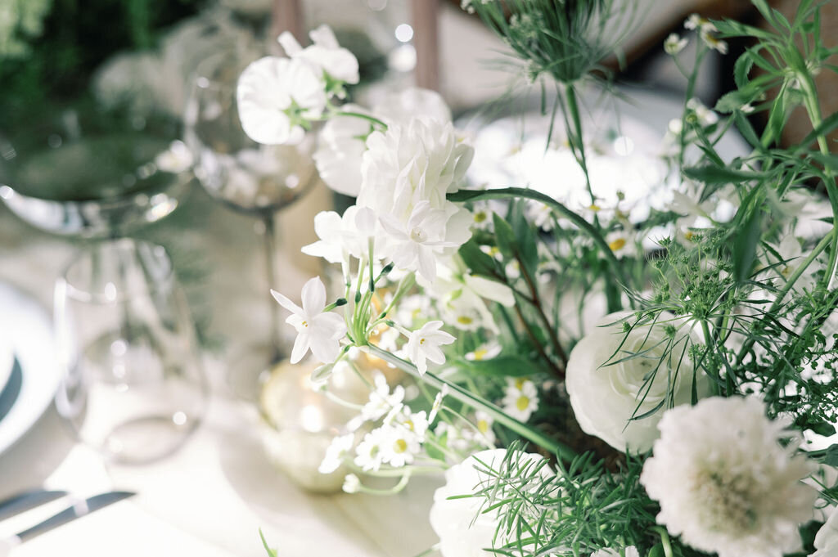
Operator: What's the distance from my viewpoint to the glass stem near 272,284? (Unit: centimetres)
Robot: 68.2 cm
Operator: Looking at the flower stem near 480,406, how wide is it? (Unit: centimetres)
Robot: 0.4 cm
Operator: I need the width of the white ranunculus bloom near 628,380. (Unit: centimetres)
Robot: 5.4 cm
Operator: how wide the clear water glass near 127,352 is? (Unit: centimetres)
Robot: 7.7 cm
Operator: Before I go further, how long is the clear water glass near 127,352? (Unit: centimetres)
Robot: 12.5 cm
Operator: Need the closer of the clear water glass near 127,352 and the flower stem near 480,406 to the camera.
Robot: the flower stem
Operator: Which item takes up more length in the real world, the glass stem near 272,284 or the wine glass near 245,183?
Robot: the wine glass
